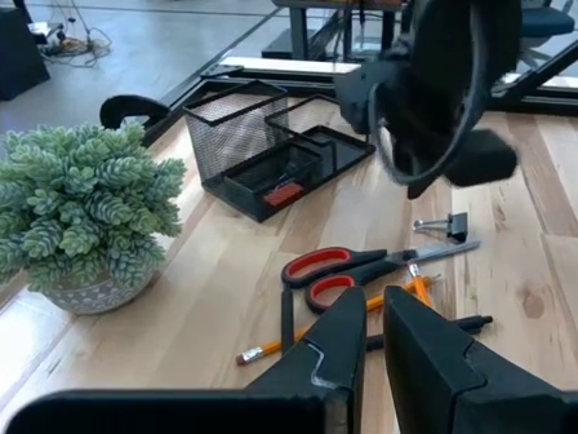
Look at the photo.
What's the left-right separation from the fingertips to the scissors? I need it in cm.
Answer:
1.2 cm left
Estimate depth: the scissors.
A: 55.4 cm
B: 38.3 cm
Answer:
B
